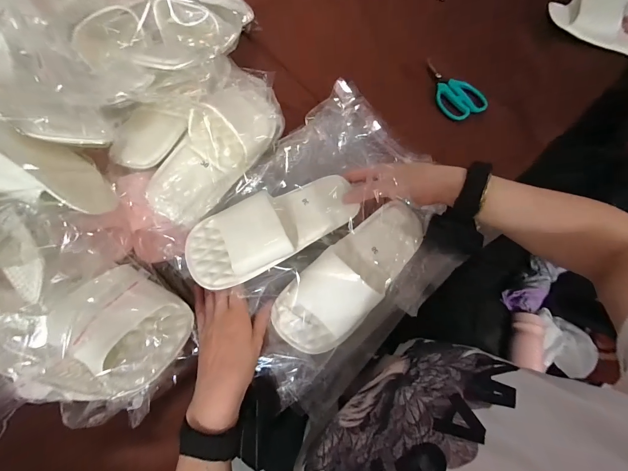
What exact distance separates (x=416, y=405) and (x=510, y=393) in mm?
77

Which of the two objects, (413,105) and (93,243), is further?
(413,105)

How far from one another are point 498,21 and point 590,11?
0.518ft

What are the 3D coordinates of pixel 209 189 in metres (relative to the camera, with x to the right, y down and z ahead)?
(-0.138, -0.062, 0.391)

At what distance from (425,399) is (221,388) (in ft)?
0.665

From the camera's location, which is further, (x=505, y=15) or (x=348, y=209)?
(x=505, y=15)

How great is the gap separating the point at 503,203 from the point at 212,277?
1.135 feet

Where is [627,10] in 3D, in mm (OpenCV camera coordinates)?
(637, -456, 568)

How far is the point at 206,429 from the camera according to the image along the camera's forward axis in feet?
0.972

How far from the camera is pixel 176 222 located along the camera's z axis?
36.3 centimetres

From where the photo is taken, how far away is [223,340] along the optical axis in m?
0.330

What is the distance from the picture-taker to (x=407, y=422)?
0.270 m

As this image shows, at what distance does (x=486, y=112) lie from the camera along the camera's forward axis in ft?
1.656

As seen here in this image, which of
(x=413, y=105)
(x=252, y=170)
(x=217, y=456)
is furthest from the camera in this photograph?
(x=413, y=105)

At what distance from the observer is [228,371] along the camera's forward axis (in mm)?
318

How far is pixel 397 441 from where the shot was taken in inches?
10.42

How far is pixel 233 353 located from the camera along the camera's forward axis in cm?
32.4

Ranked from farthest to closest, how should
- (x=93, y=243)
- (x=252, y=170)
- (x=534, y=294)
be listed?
(x=534, y=294)
(x=252, y=170)
(x=93, y=243)

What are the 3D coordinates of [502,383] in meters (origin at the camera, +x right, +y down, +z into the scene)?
(0.159, 0.124, 0.244)

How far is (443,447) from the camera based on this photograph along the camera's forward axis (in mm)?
235

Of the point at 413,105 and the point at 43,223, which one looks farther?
the point at 413,105

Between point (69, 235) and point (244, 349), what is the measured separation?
0.686ft

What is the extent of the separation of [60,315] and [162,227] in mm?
123
